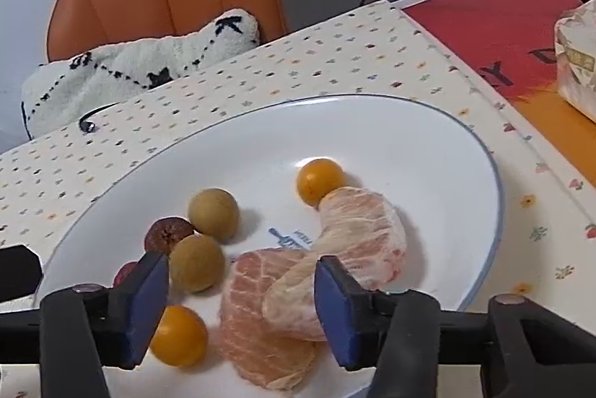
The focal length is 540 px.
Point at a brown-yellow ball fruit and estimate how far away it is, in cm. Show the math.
Location: (213, 212)
Edge pixels: (191, 201), (239, 224)
Apparent size = √((239 − 191)² + (224 − 201)²) = 53 px
True size ≈ 2.7 cm
Distance from the camera = focal length × true size / apparent size = 540 × 2.7 / 53 = 27.5 cm
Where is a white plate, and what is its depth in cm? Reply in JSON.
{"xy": [402, 149], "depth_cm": 25.2}
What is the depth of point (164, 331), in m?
0.20
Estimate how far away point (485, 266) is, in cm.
15.2
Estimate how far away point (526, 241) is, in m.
0.20
